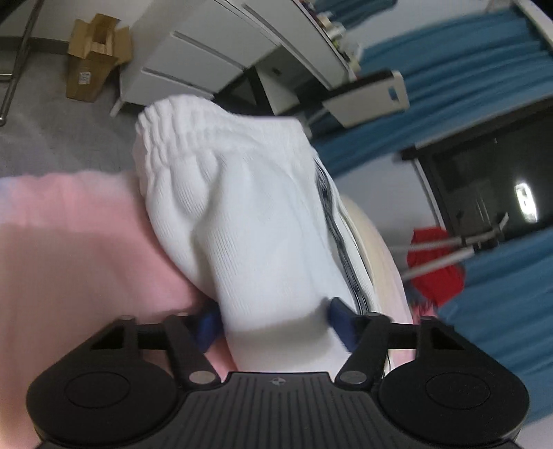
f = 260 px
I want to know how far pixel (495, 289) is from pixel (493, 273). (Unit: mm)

Roughly 115 millimetres in a straight line.

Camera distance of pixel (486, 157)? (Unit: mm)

That's 1278 millimetres.

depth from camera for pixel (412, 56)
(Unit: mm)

It's 1259 millimetres away.

